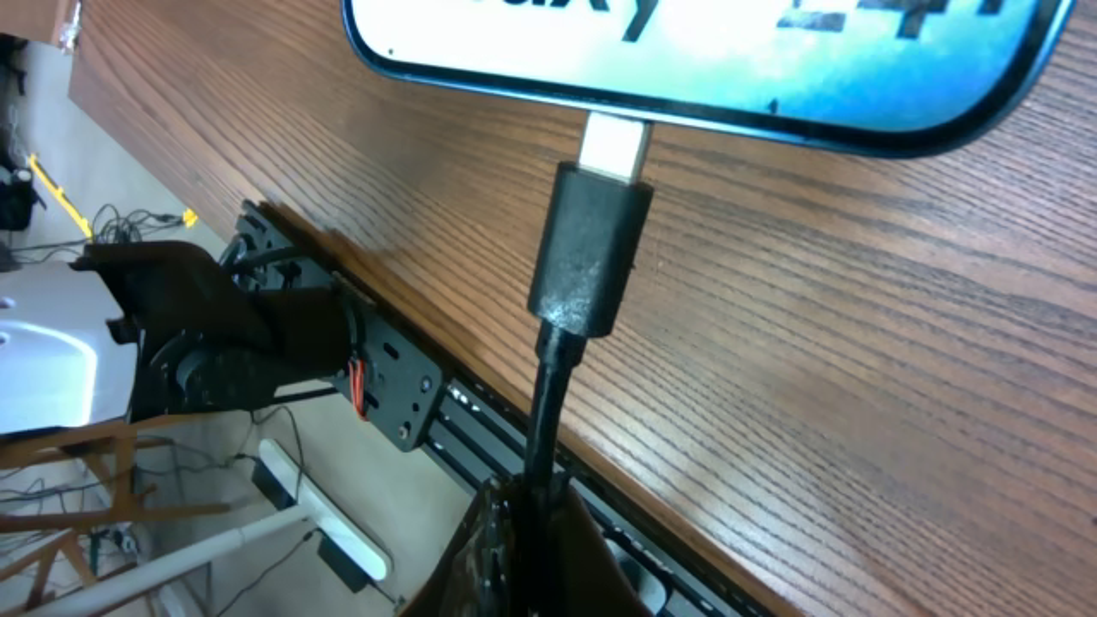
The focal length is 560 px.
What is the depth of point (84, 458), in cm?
228.8
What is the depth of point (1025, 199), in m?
0.219
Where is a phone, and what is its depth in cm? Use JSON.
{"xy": [881, 77], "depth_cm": 4.8}
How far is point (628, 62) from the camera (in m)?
0.058
